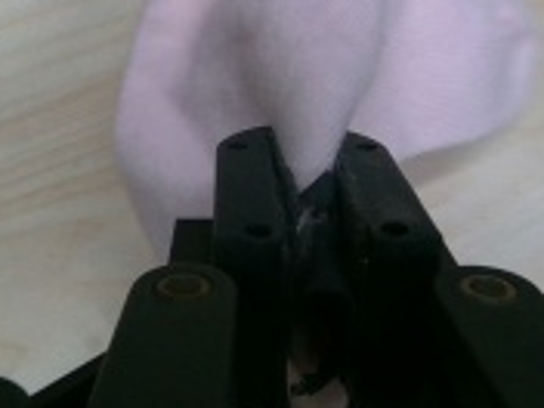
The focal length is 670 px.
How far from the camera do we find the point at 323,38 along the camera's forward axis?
0.110 metres

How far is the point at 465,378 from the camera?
0.068 m

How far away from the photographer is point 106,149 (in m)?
0.160

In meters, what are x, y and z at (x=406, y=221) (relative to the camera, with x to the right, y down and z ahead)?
(0.016, 0.002, 0.083)

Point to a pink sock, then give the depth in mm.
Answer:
(326, 26), 111 mm

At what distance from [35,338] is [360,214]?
11.1 centimetres

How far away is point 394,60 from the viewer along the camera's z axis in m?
0.140

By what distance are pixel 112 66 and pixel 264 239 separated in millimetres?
94

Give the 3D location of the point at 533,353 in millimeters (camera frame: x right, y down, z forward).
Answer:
(25, 14, 66)

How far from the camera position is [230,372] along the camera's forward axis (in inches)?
2.43

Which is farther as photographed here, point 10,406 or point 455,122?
point 455,122

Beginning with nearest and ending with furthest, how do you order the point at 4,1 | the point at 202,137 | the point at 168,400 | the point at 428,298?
the point at 168,400
the point at 428,298
the point at 202,137
the point at 4,1

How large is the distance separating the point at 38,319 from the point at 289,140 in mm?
90

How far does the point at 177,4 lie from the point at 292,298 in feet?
0.226

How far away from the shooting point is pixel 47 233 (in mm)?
162

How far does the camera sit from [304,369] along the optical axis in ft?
0.302

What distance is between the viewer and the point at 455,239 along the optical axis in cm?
17.3

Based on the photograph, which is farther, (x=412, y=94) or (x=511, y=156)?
(x=511, y=156)
